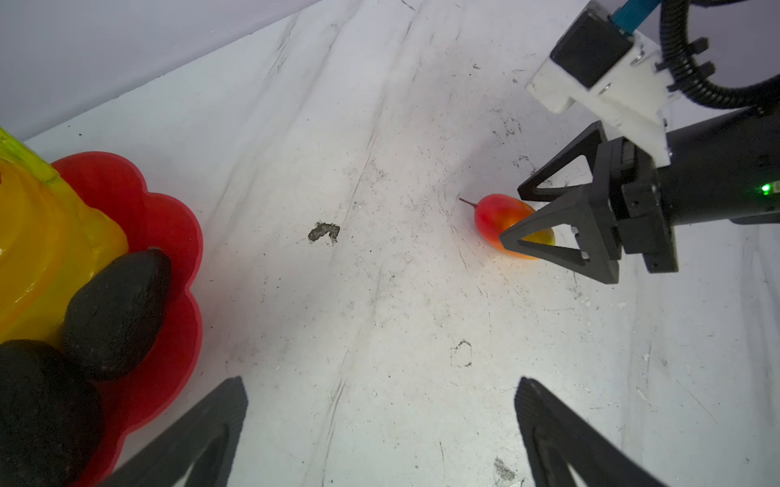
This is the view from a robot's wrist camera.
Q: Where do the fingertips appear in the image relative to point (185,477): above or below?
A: The fingertips appear above point (185,477) in the image.
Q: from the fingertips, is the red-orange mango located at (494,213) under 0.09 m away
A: No.
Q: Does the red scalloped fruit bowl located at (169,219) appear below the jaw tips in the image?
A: No.
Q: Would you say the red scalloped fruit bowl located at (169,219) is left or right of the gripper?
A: Confirmed: left.
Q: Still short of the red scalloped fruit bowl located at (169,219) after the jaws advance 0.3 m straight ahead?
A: No.
